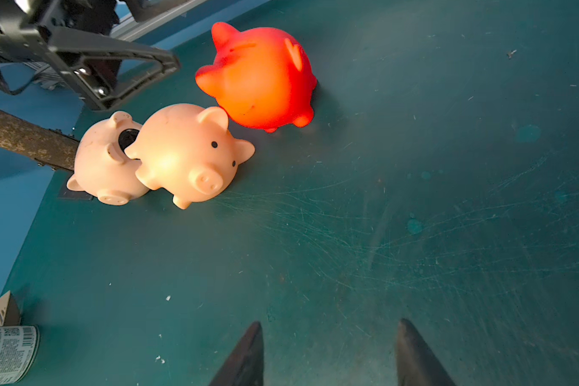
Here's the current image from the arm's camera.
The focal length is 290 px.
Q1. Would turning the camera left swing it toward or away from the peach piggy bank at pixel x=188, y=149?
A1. Toward

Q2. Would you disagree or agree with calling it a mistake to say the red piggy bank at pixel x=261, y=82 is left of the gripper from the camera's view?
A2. Disagree

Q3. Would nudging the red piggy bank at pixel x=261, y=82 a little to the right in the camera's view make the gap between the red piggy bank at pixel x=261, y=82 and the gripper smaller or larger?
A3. Smaller

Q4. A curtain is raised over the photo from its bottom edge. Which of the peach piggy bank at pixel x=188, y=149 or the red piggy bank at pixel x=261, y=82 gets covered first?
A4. The peach piggy bank

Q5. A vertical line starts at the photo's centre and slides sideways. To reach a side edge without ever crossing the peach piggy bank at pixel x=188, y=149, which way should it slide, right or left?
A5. Right

